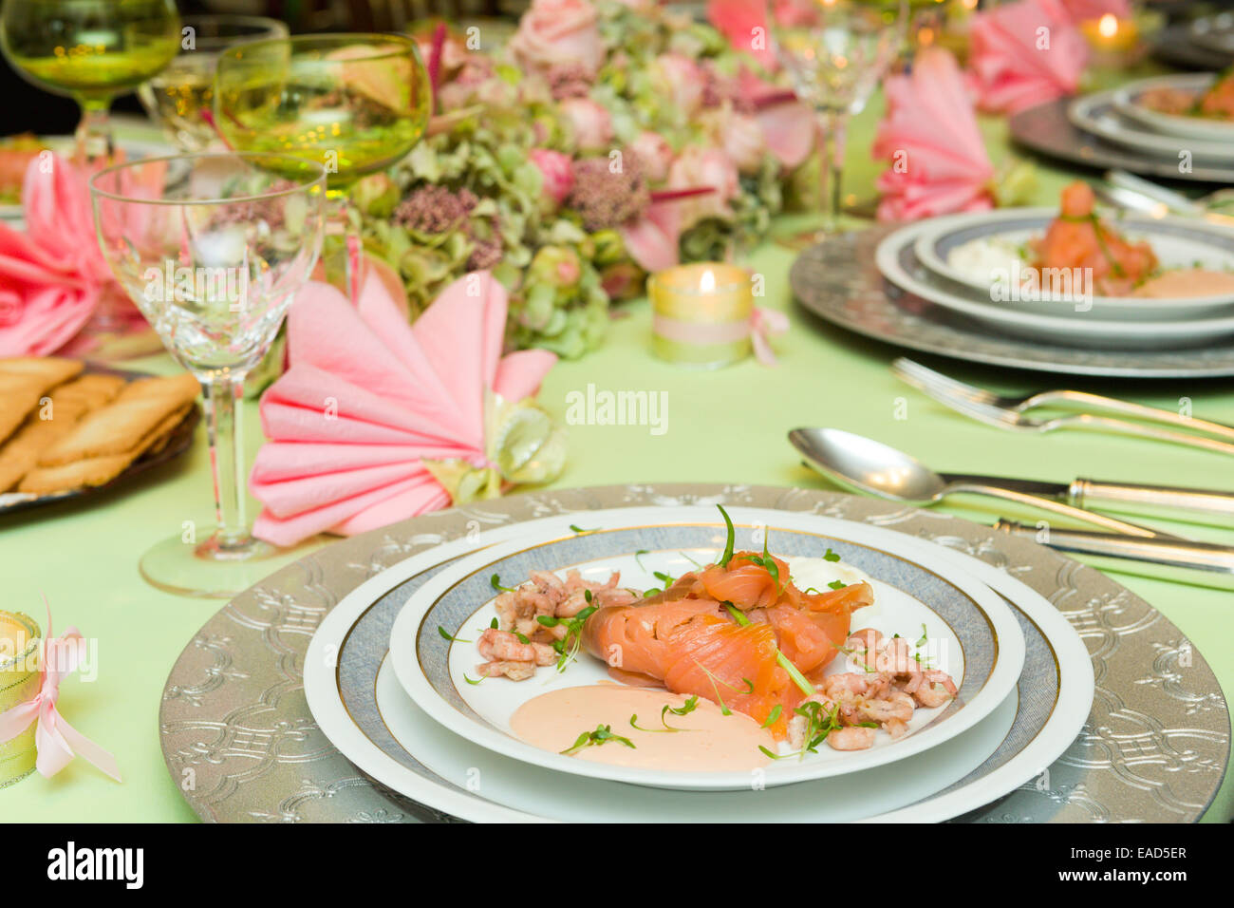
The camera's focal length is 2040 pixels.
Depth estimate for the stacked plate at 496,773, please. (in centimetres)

63.0

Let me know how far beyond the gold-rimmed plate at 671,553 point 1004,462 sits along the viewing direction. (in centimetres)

15.1

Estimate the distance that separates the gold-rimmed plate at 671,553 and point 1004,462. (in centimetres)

21.9

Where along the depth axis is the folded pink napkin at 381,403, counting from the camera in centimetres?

87.2

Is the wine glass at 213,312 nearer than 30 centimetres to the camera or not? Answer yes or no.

no

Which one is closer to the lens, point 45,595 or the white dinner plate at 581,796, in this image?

white dinner plate at 581,796

